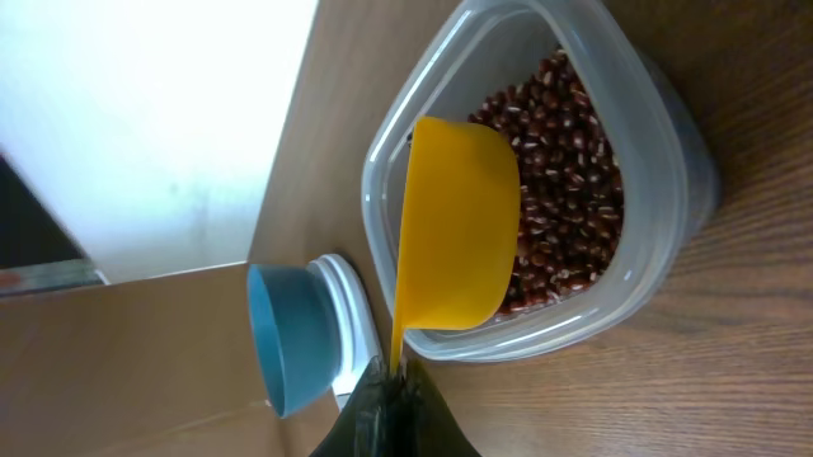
Along whichever side is longest, how long is the yellow scoop at pixel (461,192)? I need it in cm. Just the number. Answer: 5.4
depth of the yellow scoop at pixel (461,192)
I need it in cm. Just the number. Answer: 9.9
